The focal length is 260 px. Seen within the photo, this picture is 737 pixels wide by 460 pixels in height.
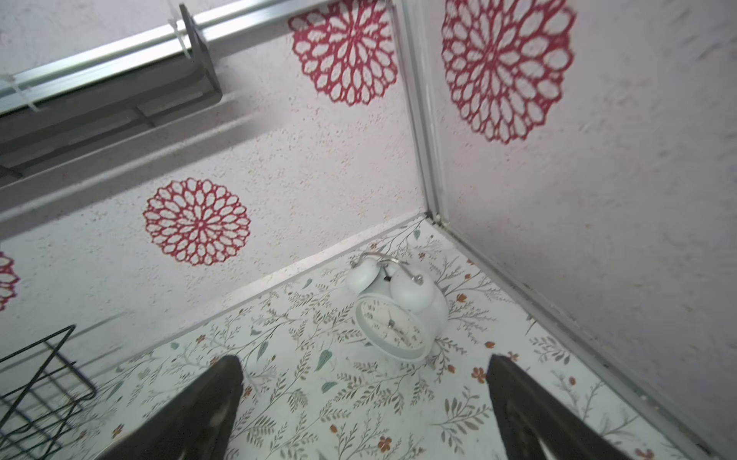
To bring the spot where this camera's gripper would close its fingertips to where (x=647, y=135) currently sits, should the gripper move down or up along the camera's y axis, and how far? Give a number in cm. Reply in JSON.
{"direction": "up", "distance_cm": 11.9}

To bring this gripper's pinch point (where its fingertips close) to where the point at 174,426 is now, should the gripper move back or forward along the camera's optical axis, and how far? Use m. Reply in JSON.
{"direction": "back", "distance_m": 0.031}

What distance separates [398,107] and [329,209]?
0.790ft

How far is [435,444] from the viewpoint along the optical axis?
0.27 m

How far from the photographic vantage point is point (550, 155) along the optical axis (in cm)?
29.9

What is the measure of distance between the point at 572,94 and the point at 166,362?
702 mm

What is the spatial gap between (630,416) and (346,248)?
1.533ft

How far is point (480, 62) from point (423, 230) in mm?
290

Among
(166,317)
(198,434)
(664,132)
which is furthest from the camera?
(166,317)

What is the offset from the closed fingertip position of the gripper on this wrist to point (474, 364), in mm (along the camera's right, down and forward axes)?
(132, 107, 217)

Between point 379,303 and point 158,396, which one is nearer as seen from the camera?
point 379,303

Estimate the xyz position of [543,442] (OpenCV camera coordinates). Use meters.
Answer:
(0.048, 0.054, 0.069)

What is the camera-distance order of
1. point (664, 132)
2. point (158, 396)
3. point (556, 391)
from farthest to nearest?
1. point (158, 396)
2. point (556, 391)
3. point (664, 132)

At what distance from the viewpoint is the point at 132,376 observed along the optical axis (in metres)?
0.47

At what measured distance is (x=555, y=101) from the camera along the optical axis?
26.9 cm

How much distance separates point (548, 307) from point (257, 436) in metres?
0.44

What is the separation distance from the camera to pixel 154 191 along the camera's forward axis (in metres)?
0.44

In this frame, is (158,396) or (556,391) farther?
(158,396)

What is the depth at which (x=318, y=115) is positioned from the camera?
473mm

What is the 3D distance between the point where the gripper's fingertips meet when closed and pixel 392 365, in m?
0.28

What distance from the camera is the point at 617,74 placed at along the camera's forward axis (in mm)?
212

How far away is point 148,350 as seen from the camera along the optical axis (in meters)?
0.51

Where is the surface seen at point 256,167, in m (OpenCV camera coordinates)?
(-0.202, -0.100, 0.477)

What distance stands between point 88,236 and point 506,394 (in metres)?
0.62

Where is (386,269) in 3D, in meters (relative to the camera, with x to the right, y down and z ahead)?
(0.025, 0.048, 0.302)

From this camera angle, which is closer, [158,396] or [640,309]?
[640,309]

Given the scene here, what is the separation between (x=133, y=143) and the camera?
404 millimetres
